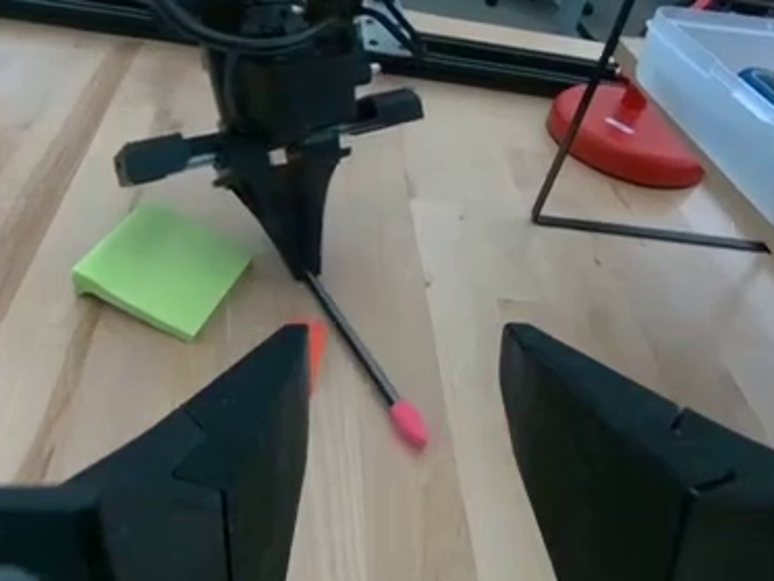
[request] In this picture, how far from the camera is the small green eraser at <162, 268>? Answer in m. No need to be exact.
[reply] Roughly 0.38 m from the viewpoint.
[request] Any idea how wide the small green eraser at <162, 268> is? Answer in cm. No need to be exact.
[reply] I'd estimate 8 cm.
